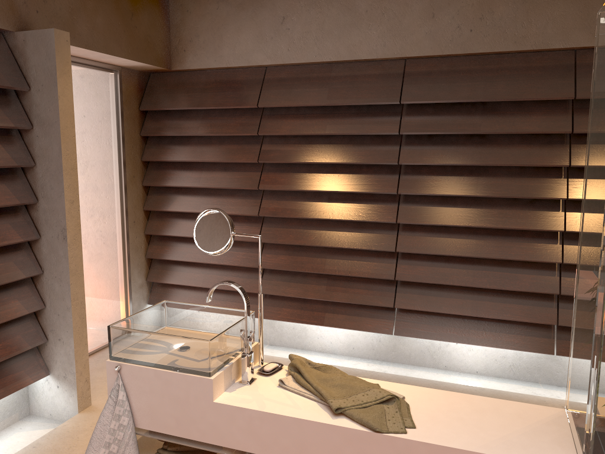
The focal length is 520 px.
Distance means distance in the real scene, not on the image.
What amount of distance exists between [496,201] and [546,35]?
3.24 ft

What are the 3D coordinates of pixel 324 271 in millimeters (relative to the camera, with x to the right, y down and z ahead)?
(149, 304, 3613)

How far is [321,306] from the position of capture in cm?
372

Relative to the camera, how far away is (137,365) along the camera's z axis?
71.0 inches

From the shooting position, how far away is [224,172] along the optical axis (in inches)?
151

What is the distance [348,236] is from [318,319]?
64 centimetres

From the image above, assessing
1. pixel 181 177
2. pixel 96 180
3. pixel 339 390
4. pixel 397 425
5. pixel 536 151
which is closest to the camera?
pixel 397 425

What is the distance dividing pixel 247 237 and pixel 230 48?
1347 millimetres

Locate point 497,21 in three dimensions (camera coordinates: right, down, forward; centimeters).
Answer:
(115, -121, 310)

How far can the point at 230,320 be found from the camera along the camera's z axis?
80.1 inches

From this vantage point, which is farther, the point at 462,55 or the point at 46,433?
the point at 462,55

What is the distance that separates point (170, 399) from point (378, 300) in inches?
78.7

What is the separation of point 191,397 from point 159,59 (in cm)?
276

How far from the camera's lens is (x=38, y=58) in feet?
8.55

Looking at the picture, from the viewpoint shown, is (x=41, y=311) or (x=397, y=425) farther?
(x=41, y=311)

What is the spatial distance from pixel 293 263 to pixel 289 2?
177 centimetres

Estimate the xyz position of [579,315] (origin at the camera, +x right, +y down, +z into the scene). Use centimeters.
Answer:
(79, 25, 150)

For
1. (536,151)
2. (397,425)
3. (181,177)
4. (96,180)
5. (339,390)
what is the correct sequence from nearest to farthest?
(397,425)
(339,390)
(536,151)
(96,180)
(181,177)

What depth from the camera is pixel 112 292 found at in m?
3.83

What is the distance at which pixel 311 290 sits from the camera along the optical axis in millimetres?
3690

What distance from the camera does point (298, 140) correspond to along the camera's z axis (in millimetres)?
3629

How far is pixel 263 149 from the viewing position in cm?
369
